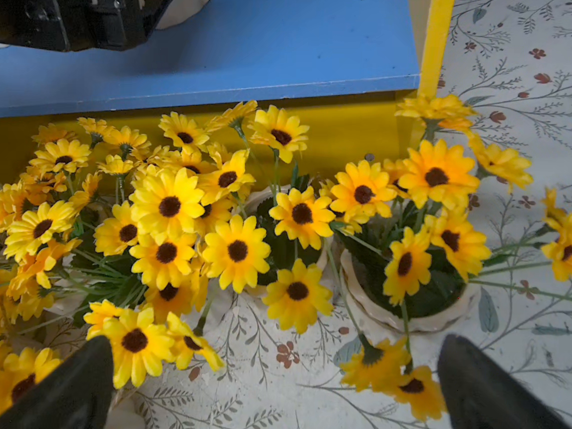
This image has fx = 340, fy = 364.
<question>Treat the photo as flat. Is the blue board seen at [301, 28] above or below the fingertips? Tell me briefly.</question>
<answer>In the photo, the blue board seen at [301, 28] is above the fingertips.</answer>
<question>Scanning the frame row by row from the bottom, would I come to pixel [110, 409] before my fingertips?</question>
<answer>Yes.</answer>
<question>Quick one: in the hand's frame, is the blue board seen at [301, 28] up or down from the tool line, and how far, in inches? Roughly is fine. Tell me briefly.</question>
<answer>The gripper should go 2 inches up.</answer>
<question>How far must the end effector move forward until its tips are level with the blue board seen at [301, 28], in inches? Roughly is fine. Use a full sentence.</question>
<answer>The remaining forward travel before the fingers are even with the blue board seen at [301, 28] is 9 inches.</answer>
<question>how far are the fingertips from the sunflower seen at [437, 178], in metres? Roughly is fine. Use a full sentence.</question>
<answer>The distance separating the sunflower seen at [437, 178] from the fingertips is 0.12 metres.</answer>
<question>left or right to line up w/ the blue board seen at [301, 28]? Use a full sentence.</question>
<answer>To reach the blue board seen at [301, 28], the hand has to go right.</answer>
